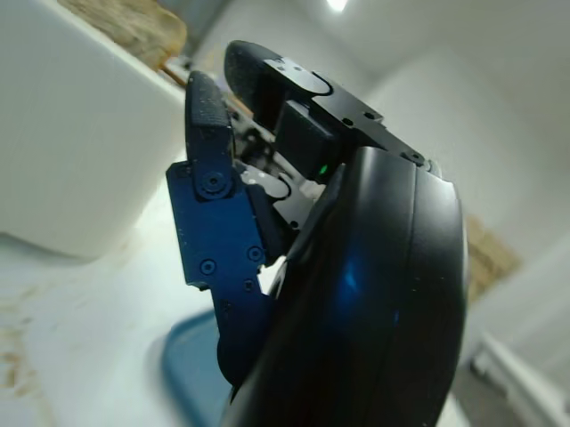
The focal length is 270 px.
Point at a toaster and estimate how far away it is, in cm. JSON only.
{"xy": [79, 151], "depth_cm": 17.2}
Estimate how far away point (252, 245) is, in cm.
7.5
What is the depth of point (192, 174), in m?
0.08
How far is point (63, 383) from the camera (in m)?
0.15
